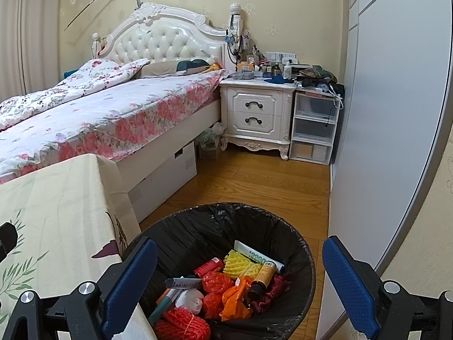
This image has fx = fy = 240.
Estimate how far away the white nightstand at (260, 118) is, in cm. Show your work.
Real span ≈ 50.2 cm
Opposite edges: (221, 114), (290, 121)
Span in the image = √((290 - 221)² + (121 - 114)²) = 69 px
Depth = focal length × real span / span in the image = 240 × 50.2 / 69 = 174.6 cm
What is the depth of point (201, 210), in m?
0.396
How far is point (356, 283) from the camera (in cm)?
7.4
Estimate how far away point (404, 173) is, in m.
0.322
